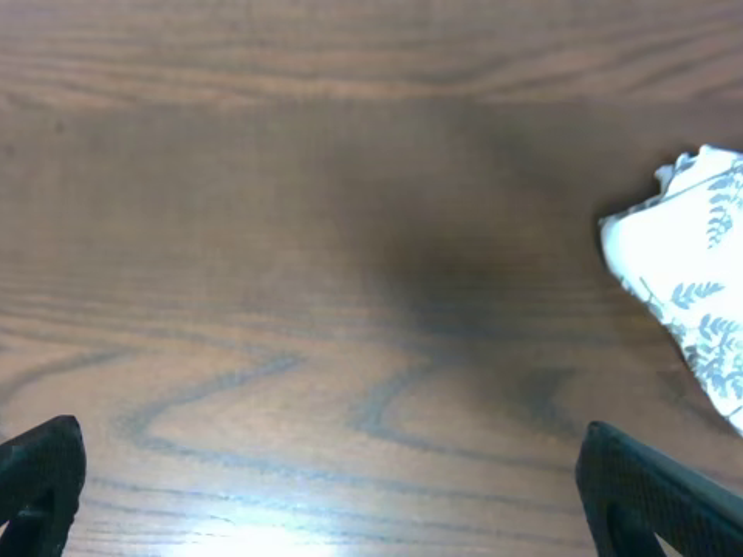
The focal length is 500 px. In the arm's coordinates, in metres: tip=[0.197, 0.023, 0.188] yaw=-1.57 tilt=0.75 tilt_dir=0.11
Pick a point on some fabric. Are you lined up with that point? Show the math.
Fabric: at (717, 249)
Spot straight below the gripper: (365, 448)
Error right in the picture ≈ 0.182 m
Error up in the picture ≈ 0.098 m
Picture right, in the arm's axes = (cos(yaw), sin(yaw)) = (cos(-1.57), sin(-1.57)) = (0.001, -1.000)
Picture up, in the arm's axes = (-sin(yaw), cos(yaw)) = (1.000, 0.001)
Move = error right * picture right + error up * picture up = 0.182 * (0.001, -1.000) + 0.098 * (1.000, 0.001) = (0.098, -0.182) m
Goal = tip + move = (0.197, 0.023) + (0.098, -0.182) = (0.295, -0.159) m
Length of the move = sqrt(0.098^2 + (-0.182)^2) = 0.207 m
Lined up (within 0.02 m)? 0.207 >= 0.02, so no
